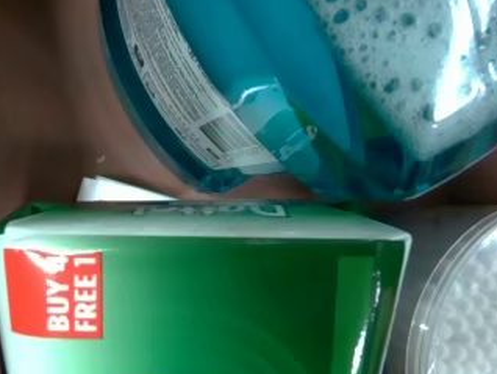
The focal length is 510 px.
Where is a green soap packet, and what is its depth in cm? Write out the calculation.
Pixel: (196, 313)
Opposite edges: (5, 363), (382, 363)
Size in the image = 382 - 5 = 377 px
True size ~ 4.9 cm
Distance = focal length * true size / size in the image = 510 * 4.9 / 377 = 6.6 cm
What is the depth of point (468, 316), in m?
0.12
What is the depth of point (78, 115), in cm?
17.8
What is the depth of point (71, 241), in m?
0.06
